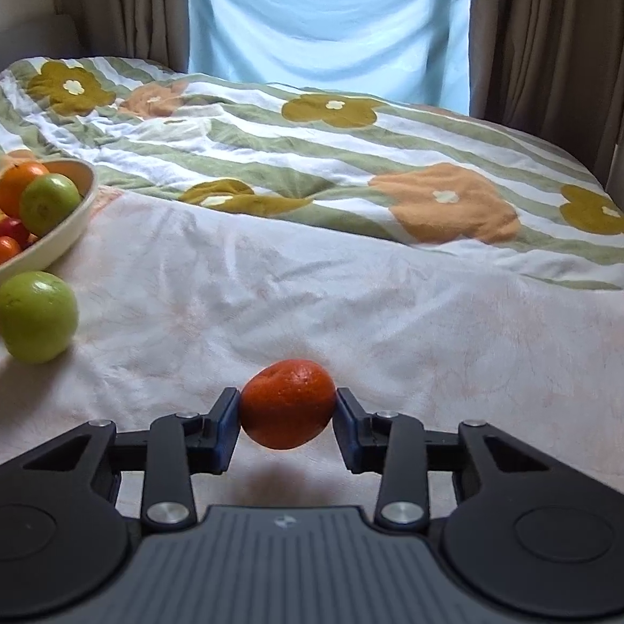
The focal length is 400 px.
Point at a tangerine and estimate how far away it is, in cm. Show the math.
Pixel: (287, 403)
Opposite edges: (243, 430), (332, 379)
Apparent size = √((332 - 243)² + (430 - 379)²) = 103 px
True size ≈ 3.5 cm
Depth = focal length × true size / apparent size = 400 × 3.5 / 103 = 13.6 cm
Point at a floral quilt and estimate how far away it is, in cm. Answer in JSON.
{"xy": [332, 134], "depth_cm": 86.7}
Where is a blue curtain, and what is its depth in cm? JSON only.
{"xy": [327, 32], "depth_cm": 123.1}
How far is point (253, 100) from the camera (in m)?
1.02
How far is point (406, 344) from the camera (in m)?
0.22
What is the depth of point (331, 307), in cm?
23.8
